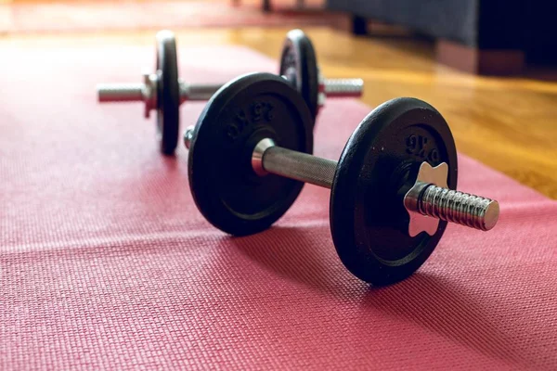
1. Tell me how long the black weight plate located at x=385, y=189 is, end to end.
about 6.4 inches
2. Hey, how wide's the silver bolt end located at x=459, y=208?
about 1.0 inches
3. Need to know how long the second black dumbbell located at x=180, y=91 is before moving on.
about 12.7 inches
